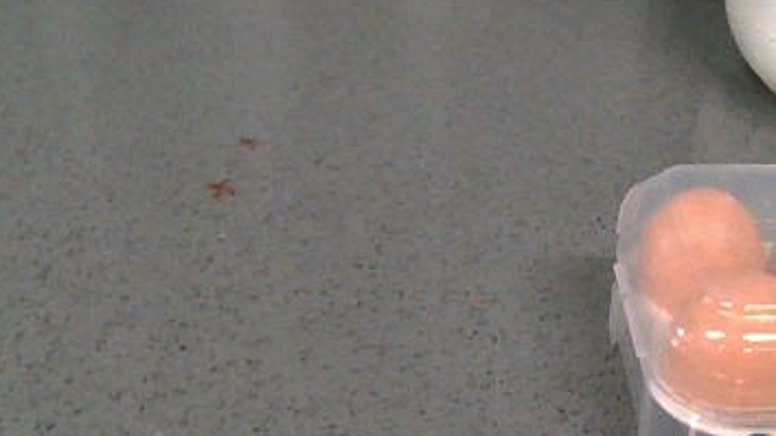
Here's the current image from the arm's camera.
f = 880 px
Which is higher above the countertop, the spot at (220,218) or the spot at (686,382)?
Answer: The spot at (686,382).
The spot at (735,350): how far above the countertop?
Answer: Approx. 4.9 centimeters.
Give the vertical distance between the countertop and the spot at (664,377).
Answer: Approx. 3.6 centimeters.
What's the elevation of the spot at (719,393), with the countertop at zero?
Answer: Approx. 3.9 centimeters.
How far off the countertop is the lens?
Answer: Approx. 18.4 centimeters.
